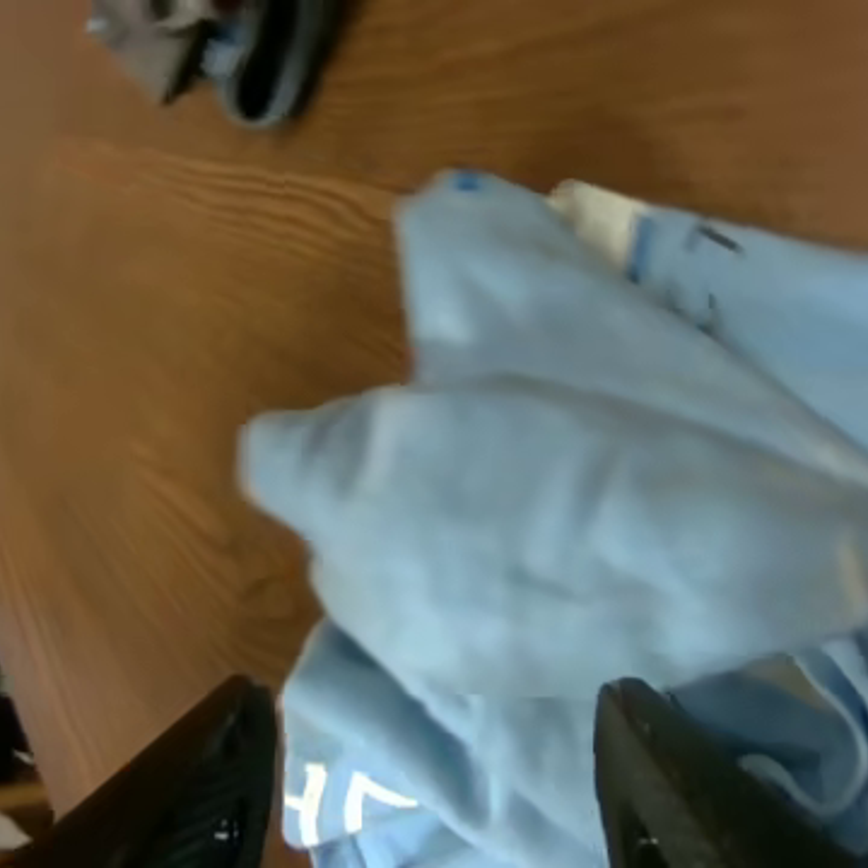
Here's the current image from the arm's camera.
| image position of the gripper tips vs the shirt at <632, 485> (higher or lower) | lower |
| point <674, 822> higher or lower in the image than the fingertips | lower |
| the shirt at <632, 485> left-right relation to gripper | right |
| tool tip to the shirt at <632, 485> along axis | 4.2 centimeters |
